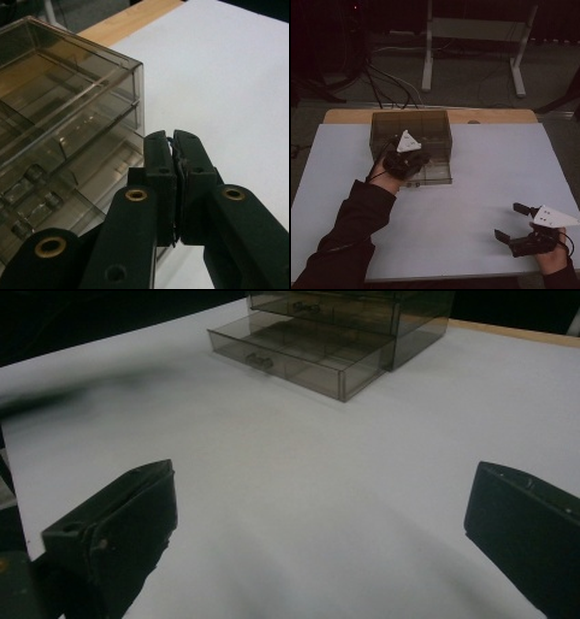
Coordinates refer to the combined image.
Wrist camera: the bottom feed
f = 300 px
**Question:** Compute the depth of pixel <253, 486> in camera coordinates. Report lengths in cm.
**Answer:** Depth: 20.7 cm.

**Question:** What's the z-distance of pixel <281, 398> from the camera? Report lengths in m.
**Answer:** Pixel <281, 398> sits about 0.297 m away.

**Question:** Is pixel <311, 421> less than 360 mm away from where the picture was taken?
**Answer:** Yes

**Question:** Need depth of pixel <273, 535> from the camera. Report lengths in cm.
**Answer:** I'd say 17.6 cm.

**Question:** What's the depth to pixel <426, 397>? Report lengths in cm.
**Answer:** Estimated at 27.4 cm.

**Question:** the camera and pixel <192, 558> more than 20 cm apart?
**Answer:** No

